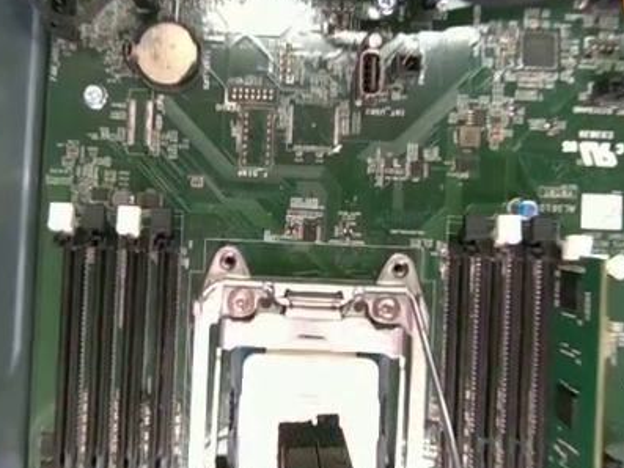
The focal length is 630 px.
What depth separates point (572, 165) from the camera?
0.687 ft

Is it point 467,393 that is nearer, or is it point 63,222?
point 63,222

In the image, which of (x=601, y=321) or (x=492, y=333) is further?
(x=492, y=333)

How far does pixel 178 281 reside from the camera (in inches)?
7.92

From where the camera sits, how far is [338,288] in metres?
0.201

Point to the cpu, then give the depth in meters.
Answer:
(256,387), 0.196 meters

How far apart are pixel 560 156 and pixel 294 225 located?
9.1cm

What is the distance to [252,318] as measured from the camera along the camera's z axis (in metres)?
0.198

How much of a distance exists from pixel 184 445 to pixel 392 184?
0.108 meters

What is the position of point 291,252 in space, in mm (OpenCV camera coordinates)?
(-7, 6, 204)

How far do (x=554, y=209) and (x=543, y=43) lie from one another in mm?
55

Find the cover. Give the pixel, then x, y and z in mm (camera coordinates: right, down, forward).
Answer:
[304, 305], at (-3, 22, 199)

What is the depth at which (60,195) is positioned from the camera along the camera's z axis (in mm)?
199

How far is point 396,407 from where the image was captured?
20.3 cm

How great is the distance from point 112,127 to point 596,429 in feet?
0.558

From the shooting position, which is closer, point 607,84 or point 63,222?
point 63,222

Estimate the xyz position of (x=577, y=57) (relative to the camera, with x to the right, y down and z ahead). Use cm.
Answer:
(8.8, -5.9, 20.9)

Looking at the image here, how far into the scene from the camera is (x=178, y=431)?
20.2 centimetres

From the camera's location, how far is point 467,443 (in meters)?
0.207
